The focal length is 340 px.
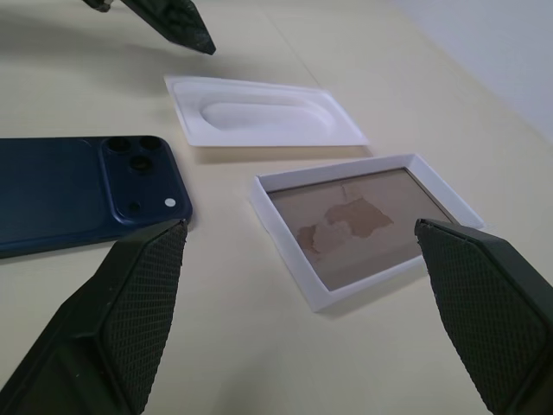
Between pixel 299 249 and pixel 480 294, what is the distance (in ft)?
0.407

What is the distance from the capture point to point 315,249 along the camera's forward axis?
8.46 inches

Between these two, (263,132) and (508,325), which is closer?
(508,325)

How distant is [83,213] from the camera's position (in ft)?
0.571

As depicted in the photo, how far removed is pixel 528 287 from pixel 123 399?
0.078m

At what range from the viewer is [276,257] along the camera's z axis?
19.8cm

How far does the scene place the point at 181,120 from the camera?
0.778 feet

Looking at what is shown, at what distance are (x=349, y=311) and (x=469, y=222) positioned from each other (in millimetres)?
148

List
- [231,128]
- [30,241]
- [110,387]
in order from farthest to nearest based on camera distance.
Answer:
[231,128], [30,241], [110,387]

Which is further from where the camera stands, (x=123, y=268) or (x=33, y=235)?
(x=33, y=235)

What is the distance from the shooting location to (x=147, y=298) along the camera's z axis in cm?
7.1

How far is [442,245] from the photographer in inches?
3.41

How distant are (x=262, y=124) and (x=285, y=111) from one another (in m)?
0.039

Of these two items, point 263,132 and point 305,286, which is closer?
point 305,286

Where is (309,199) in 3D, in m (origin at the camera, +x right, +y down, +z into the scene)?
(0.027, -0.006, 0.242)

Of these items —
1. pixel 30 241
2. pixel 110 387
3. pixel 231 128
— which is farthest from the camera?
pixel 231 128

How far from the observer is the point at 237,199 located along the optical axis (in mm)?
218

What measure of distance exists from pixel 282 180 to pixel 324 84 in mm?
174

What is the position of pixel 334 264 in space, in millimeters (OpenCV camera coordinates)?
(39, 35, 212)

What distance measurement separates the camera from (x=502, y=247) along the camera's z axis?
0.071 m

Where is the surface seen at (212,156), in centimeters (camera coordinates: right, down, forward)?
(-4.1, -3.6, 23.9)

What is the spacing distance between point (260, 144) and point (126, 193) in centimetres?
10.2

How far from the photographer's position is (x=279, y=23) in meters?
0.434
